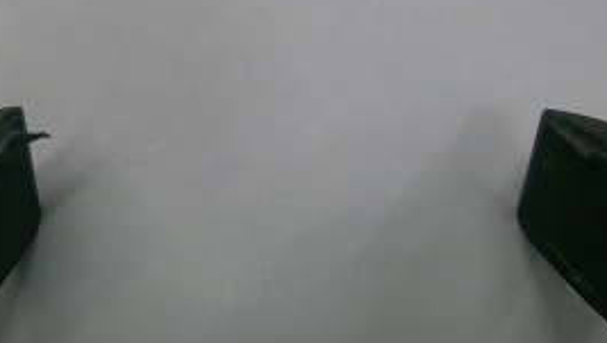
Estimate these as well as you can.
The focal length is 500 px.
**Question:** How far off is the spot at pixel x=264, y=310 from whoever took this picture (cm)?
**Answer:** It's 9.0 centimeters away.

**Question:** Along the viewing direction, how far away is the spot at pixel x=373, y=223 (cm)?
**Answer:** I'd estimate 9.8 centimeters.

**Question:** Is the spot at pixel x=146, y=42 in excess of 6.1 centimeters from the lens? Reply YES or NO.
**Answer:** YES

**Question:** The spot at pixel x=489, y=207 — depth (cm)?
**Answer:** Its depth is about 10.2 centimeters.

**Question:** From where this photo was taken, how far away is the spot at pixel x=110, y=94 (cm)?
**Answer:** Depth: 10.0 centimeters.

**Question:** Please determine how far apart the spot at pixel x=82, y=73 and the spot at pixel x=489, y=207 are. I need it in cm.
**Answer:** About 8.8 centimeters.

